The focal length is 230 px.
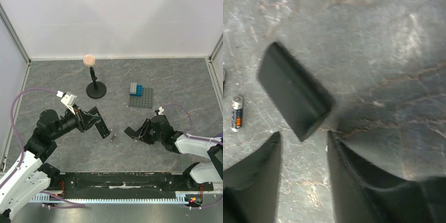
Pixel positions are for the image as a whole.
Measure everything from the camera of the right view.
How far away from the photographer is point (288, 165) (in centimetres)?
20.2

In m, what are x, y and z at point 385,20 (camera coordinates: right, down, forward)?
(0.022, -0.041, 0.105)

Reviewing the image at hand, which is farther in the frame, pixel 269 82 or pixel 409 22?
pixel 269 82

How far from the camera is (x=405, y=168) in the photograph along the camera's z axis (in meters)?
0.13

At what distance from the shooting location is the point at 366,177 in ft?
0.25

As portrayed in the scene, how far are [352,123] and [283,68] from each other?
0.06 meters

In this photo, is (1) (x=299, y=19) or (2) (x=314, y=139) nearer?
(1) (x=299, y=19)

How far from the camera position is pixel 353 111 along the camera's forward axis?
136 millimetres

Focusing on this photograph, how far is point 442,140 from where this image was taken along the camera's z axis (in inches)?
4.36

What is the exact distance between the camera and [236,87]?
20.9 centimetres

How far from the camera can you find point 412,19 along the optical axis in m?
0.10

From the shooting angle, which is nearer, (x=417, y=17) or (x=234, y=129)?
(x=417, y=17)

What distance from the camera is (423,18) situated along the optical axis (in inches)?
3.79

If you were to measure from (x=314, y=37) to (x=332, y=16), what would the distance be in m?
0.02

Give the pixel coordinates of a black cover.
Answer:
(294, 90)

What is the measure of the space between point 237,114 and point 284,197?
99 millimetres

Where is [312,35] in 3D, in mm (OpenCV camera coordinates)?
(-13, -45, 133)

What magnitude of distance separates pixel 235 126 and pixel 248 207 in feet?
0.59
